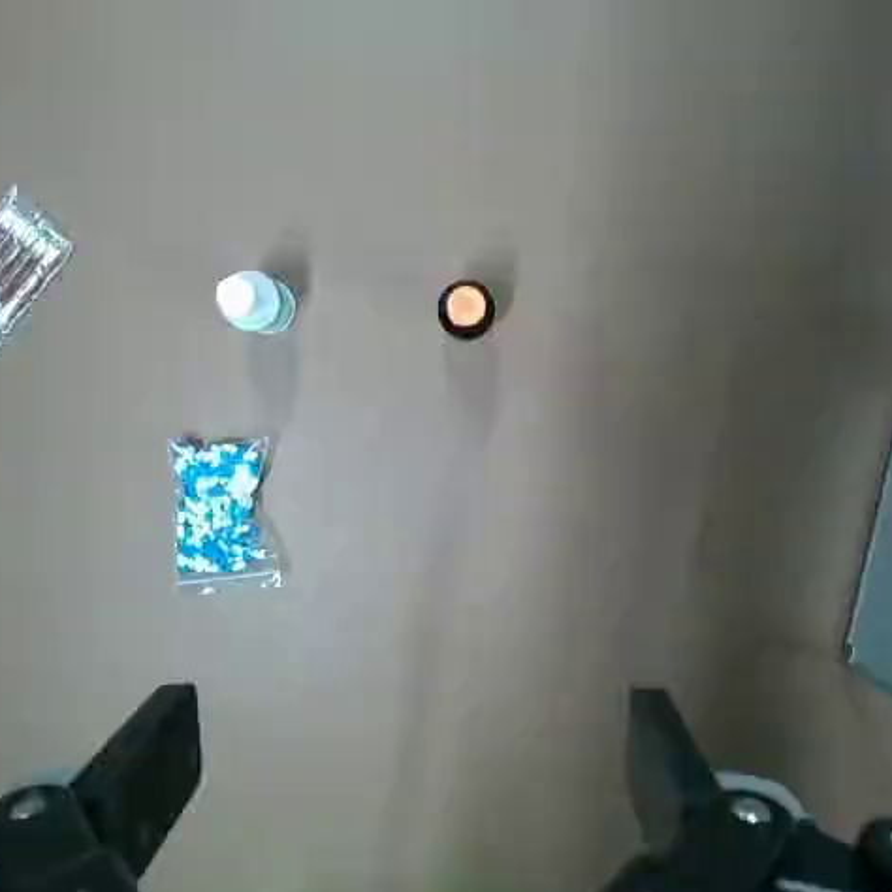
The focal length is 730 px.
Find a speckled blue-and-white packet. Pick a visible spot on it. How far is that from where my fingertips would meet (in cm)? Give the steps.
Where the fingertips would meet: pixel (418, 699), depth ~ 15.6 cm
Speckled blue-and-white packet: pixel (221, 544), depth ~ 65.0 cm
Ahead = object depth - fingertip depth = 65.0 - 15.6 = 49.4 cm
Right of the fingertips ~ -20.2 cm
Down from the fingertips ~ 2.3 cm
Distance = sqrt(ahead**2 + right**2 + down**2) = sqrt(49.4**2 + (-20.2)**2 + 2.3**2) = 53.4 cm
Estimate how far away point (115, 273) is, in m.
0.629
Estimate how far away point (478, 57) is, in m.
0.605
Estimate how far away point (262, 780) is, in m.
0.685
